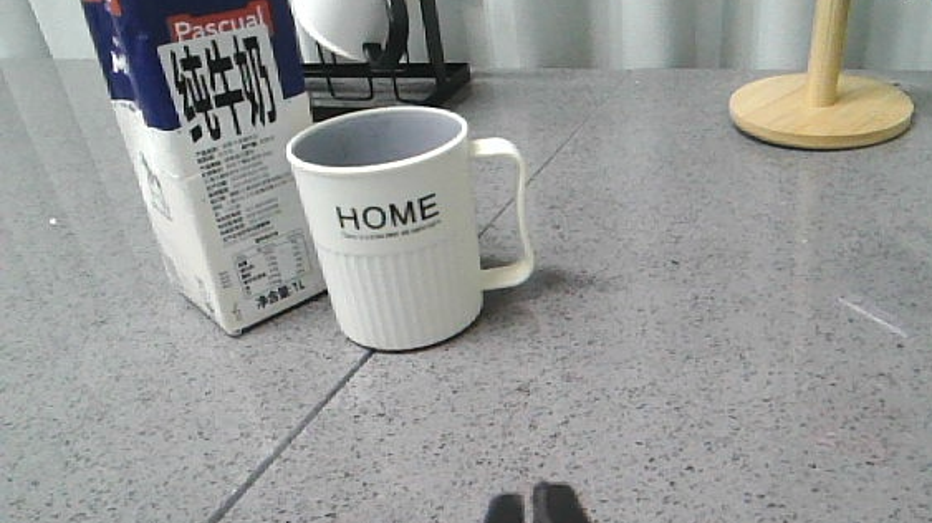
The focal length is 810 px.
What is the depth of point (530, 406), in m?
0.350
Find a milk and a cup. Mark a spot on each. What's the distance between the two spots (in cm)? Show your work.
Milk: at (207, 151), depth: about 37.4 cm
Cup: at (401, 225), depth: about 35.7 cm
Offset in the image plane: about 9.8 cm
Depth offset = 37.4 - 35.7 = 1.7 cm
Total distance = sqrt(offset in the image plane^2 + depth offset^2) = sqrt(9.8^2 + 1.7^2) = 9.9 cm
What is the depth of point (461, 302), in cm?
39.4
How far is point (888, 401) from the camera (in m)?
0.334
